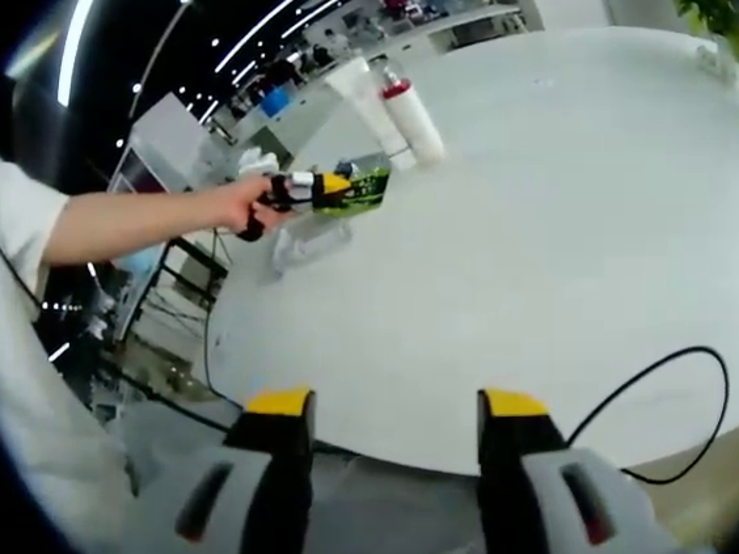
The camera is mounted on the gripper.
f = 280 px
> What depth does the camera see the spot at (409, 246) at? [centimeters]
30.2
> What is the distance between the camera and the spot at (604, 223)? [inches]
7.0
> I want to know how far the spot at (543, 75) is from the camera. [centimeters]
35.4
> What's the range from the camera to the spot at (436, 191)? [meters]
0.327
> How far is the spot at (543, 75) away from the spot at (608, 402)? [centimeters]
57.6
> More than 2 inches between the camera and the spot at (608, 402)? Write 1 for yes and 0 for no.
1
